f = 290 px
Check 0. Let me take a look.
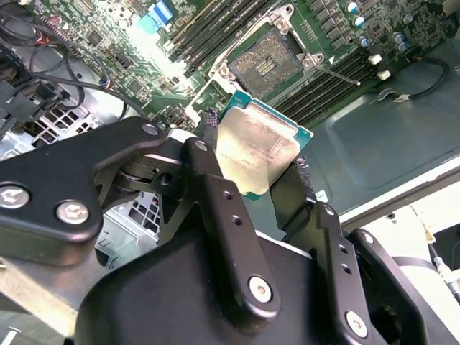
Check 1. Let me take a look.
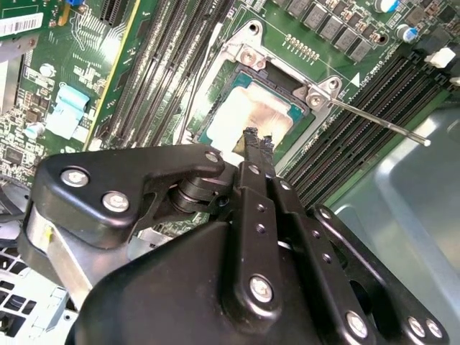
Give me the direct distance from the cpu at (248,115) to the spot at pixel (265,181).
About 6.3 centimeters.
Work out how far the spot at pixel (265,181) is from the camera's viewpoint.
About 11.9 centimeters.
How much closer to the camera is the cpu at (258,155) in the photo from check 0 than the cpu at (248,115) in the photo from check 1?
2.5 centimeters.
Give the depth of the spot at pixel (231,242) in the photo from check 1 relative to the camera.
About 7.8 centimeters.
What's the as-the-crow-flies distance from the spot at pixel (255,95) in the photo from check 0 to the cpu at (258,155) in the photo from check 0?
About 17.9 centimeters.
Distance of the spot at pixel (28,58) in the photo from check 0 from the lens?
About 28.3 centimeters.
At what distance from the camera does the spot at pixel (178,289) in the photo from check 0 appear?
About 6.1 centimeters.
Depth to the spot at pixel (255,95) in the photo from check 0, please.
About 30.7 centimeters.
